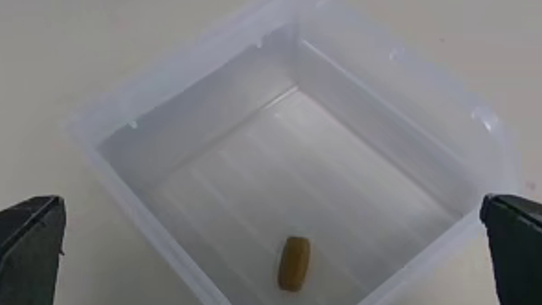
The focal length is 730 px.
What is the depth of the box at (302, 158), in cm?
29.7
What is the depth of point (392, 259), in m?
0.257
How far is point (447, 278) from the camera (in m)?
0.252
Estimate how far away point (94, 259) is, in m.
0.275
